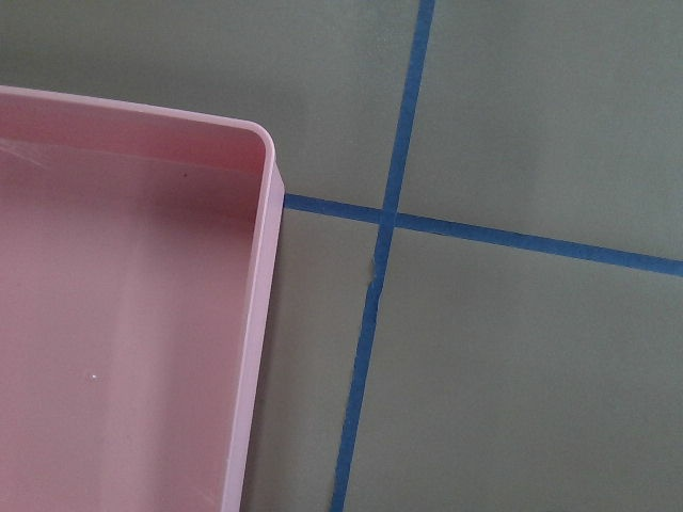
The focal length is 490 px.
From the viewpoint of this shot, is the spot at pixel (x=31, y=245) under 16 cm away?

no

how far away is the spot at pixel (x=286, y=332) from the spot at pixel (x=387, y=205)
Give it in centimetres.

11

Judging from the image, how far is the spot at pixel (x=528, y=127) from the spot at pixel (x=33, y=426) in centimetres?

40

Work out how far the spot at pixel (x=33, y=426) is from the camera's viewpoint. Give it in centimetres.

34

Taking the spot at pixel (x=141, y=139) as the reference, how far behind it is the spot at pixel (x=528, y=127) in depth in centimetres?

4

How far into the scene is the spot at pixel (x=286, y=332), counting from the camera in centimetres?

34

